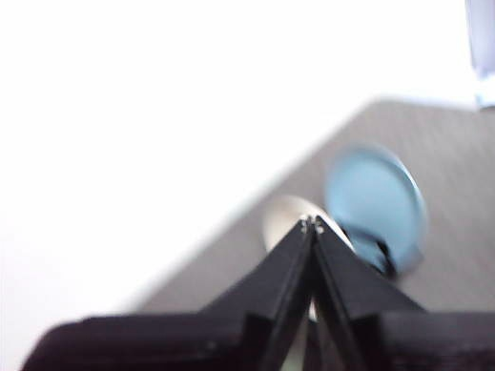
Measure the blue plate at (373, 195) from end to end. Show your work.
Physical span: about 22.4 cm
Endpoints: (342, 155), (416, 261)
Apparent span = sqrt((416 - 342)^2 + (261 - 155)^2) = 129 px
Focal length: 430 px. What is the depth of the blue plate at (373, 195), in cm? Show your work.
Depth = focal length * physical span / apparent span = 430 * 22.4 / 129 = 74.7 cm
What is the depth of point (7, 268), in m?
0.681
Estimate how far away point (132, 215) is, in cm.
82.8
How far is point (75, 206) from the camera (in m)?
0.741
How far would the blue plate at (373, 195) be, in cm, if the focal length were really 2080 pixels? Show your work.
Depth = focal length * physical span / apparent span = 2080 * 22.4 / 129 = 361.2 cm
